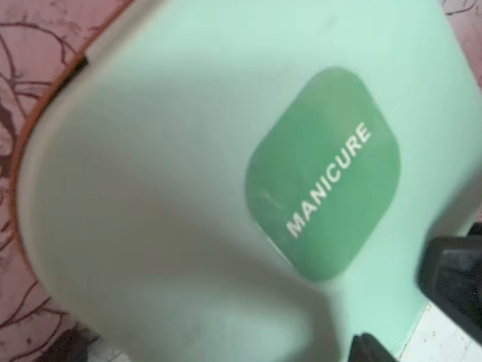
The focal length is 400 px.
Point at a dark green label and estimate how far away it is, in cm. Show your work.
Pixel: (323, 172)
Edge pixels: (274, 242), (378, 109)
Apparent span = √((378 − 274)² + (242 − 109)²) = 169 px
Actual span ≈ 3.7 cm
Distance = focal length × actual span ÷ apparent span = 400 × 3.7 ÷ 169 = 8.8 cm
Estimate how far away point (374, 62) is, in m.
0.090
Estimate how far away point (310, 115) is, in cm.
8.3
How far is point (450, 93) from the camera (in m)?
0.105
